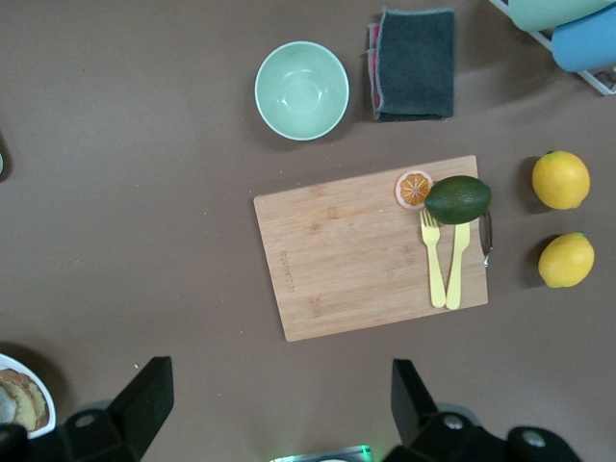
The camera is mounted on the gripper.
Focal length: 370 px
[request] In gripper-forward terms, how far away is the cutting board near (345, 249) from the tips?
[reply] roughly 40.3 centimeters
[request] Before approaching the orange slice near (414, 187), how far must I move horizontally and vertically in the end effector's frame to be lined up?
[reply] right 16.6 centimeters, then up 8.1 centimeters
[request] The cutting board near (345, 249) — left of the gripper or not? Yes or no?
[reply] no
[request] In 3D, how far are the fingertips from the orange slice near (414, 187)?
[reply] roughly 43.0 centimeters
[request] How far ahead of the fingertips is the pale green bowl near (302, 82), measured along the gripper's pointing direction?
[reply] roughly 36.9 centimeters
